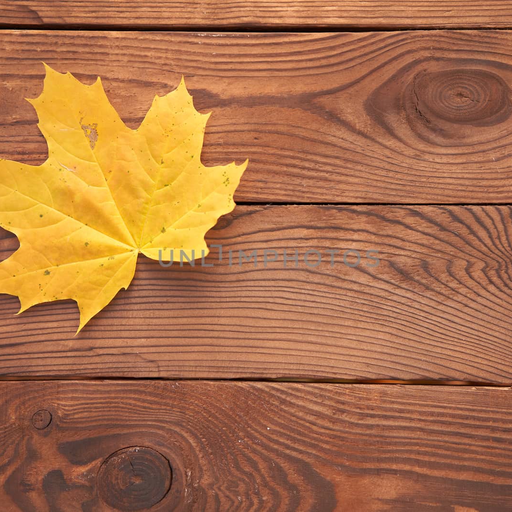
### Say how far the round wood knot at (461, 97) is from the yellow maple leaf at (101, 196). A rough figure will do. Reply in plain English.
That's roughly 0.21m.

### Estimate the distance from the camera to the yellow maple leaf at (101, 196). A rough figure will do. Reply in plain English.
Maybe 0.31m.

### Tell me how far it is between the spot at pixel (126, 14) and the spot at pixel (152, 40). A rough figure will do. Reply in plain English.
0.02m

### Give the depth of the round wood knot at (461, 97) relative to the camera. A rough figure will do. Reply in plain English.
Depth: 0.33m.

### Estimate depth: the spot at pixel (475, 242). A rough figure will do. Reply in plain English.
Around 0.32m.

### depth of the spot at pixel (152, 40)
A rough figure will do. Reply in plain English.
Somewhere near 0.33m.

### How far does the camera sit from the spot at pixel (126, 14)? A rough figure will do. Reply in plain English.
It's about 0.33m away.

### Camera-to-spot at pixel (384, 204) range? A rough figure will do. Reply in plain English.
Depth: 0.33m.

